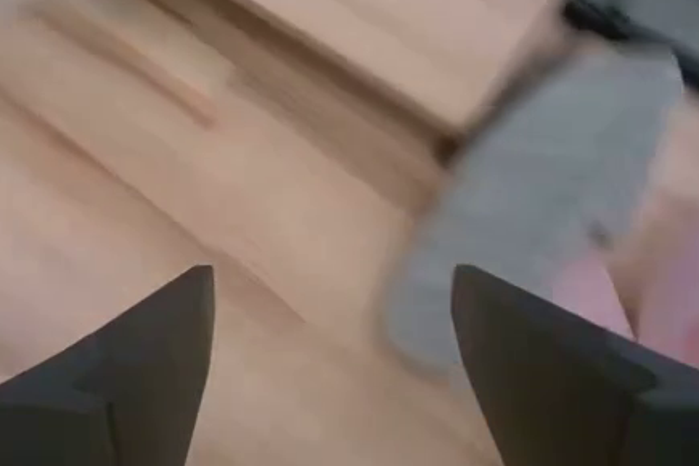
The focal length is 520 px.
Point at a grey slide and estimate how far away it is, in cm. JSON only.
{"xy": [547, 183], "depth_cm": 31.7}
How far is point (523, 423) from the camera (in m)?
0.082
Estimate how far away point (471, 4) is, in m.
0.440
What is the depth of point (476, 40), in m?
0.423
